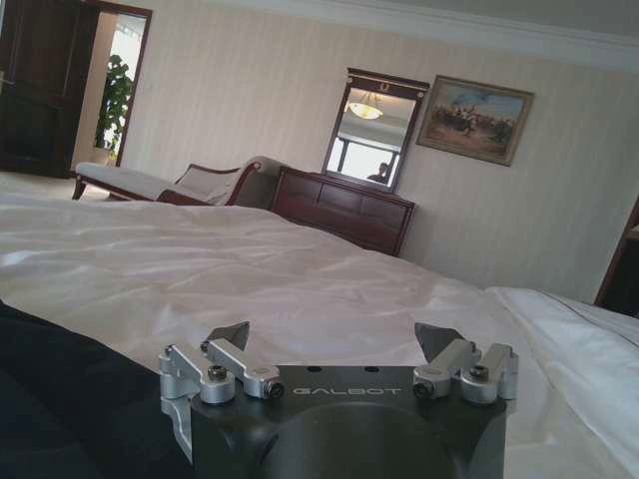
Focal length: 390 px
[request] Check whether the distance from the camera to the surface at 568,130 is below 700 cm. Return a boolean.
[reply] True
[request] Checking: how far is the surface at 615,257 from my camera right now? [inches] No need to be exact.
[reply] 116 in, roughly.
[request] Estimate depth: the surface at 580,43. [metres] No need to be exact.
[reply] 3.01 m from the camera.
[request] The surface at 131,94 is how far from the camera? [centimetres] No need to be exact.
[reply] That's 430 cm.
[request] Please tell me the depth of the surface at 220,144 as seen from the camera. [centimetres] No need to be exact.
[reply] I'd say 400 cm.
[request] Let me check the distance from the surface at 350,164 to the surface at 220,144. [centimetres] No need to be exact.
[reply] 140 cm or so.
